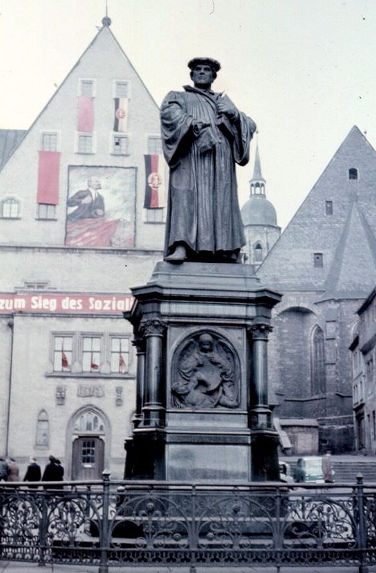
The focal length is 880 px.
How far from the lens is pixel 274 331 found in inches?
2451

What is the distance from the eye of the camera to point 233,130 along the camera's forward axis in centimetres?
1051

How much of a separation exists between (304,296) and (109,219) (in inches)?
947

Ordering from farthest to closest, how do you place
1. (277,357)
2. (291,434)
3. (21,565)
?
1. (277,357)
2. (291,434)
3. (21,565)

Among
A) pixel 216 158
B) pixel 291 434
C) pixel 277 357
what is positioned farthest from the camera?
pixel 277 357

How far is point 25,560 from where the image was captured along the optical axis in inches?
320

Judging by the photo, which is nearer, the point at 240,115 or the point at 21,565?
the point at 21,565

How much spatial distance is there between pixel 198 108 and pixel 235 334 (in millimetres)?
2834

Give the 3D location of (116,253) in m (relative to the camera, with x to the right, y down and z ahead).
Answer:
(-3.38, -1.58, 41.46)

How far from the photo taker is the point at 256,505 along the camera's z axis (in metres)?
7.78

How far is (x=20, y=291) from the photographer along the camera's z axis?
129 feet

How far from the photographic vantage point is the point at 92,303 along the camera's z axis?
3942 centimetres

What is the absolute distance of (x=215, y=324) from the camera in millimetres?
9540

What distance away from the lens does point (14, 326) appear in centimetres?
3948

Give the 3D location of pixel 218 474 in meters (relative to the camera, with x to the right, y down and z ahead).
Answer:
(0.31, 1.94, 9.03)

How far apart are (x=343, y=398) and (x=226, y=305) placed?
51528mm

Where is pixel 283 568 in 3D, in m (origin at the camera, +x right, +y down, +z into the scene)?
(0.87, 2.56, 7.94)

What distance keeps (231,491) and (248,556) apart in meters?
0.63

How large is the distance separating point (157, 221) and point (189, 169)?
31445mm

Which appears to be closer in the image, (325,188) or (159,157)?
(159,157)

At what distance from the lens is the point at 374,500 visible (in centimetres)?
808

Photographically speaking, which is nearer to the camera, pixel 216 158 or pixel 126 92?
pixel 216 158

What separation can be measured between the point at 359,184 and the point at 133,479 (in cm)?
5883
